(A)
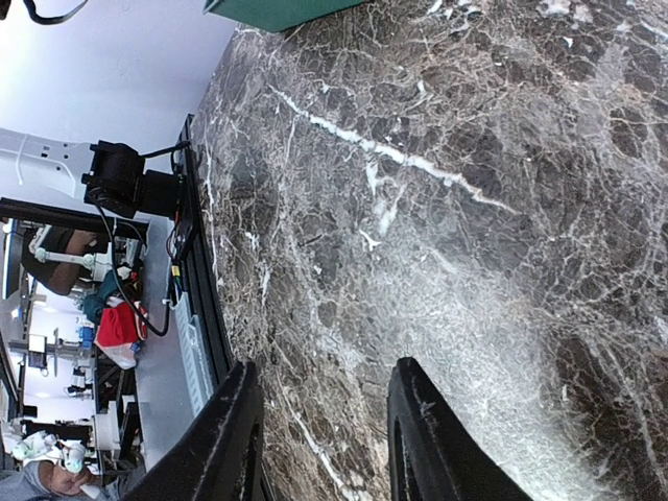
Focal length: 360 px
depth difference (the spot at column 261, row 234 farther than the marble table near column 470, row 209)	15 centimeters.
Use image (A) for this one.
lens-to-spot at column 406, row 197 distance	17 centimeters.
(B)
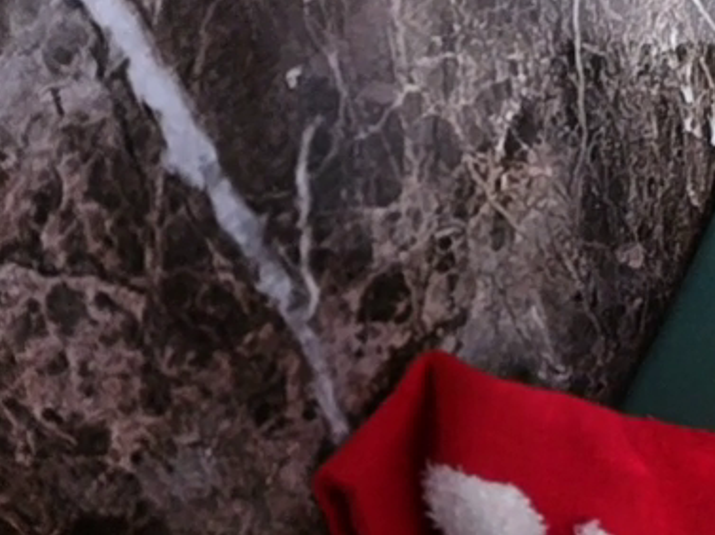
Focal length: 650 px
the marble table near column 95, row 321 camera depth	7 centimeters.
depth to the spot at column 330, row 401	10 centimeters.
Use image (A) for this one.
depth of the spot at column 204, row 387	34 centimeters.
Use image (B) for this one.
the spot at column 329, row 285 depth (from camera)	9 centimeters.
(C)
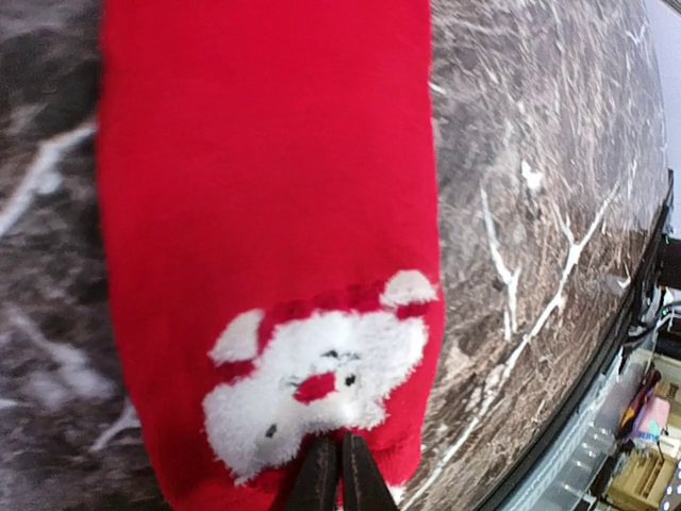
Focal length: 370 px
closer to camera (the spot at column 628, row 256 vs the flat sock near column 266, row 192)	The flat sock near column 266, row 192.
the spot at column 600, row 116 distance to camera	17 centimeters.
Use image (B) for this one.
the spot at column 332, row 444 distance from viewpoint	10 centimeters.
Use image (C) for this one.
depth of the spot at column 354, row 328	8 centimeters.
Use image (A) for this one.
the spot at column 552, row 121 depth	11 centimeters.
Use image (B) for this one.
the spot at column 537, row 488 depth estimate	8 centimeters.
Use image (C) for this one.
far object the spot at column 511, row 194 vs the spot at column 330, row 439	The spot at column 511, row 194.
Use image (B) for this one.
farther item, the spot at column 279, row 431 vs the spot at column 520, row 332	The spot at column 520, row 332.
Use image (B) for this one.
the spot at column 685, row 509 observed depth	8 centimeters.
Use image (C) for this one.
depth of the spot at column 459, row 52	10 centimeters.
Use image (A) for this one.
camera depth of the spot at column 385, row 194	18 centimeters.
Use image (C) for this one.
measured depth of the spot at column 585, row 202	17 centimeters.
